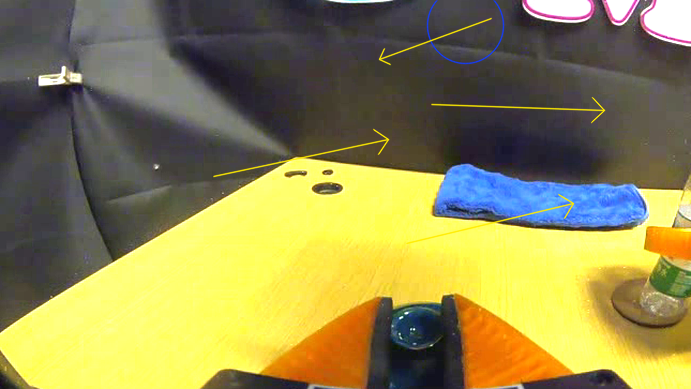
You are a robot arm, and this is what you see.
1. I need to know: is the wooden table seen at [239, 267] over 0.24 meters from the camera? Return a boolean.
True
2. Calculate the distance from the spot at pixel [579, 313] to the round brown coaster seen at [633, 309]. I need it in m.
0.064 meters.
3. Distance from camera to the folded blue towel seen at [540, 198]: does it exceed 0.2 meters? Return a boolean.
True
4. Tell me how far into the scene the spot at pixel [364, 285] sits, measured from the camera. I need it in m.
0.368 meters.
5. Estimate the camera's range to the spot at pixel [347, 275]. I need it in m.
0.385 meters.
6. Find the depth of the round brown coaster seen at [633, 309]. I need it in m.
0.244 meters.
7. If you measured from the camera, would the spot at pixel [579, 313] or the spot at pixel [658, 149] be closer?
The spot at pixel [579, 313].
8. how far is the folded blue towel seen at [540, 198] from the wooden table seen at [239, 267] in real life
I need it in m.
0.462 meters.
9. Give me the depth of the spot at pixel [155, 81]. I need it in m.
0.636 meters.
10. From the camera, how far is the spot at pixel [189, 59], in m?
0.647 meters.
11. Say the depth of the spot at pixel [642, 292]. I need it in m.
0.245 meters.
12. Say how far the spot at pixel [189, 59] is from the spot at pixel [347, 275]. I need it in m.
0.612 meters.
